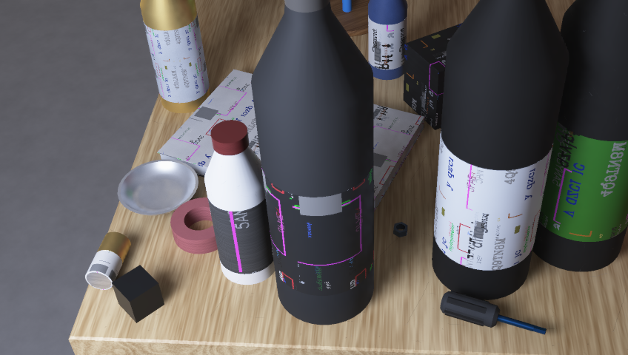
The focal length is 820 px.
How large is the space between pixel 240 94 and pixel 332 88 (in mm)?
399

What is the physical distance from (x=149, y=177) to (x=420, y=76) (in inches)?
12.13

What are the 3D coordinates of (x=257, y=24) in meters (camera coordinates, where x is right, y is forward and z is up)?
(-0.075, 1.079, 0.202)

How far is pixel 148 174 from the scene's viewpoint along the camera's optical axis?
0.859 meters

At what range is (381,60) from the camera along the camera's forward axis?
0.956m

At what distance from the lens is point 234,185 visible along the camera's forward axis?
2.206 ft

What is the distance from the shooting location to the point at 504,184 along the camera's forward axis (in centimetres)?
62.9

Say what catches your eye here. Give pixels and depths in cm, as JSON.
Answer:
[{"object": "cube", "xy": [138, 293], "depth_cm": 71.1}, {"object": "bottle", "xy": [238, 205], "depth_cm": 68.3}, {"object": "screwdriver", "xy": [479, 312], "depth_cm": 69.2}]

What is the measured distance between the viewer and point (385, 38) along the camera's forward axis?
93.4cm

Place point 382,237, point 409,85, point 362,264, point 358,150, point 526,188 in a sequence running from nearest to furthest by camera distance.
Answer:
point 358,150 → point 526,188 → point 362,264 → point 382,237 → point 409,85

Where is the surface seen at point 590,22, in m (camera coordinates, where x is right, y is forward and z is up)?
(0.201, 0.595, 0.113)

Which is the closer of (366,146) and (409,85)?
(366,146)

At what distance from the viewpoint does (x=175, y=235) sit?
0.782 metres

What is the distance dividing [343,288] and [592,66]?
0.866ft

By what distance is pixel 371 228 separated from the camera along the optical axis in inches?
26.46

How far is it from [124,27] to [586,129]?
6.864ft

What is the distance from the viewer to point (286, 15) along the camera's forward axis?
545mm

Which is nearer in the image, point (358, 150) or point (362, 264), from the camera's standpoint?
point (358, 150)
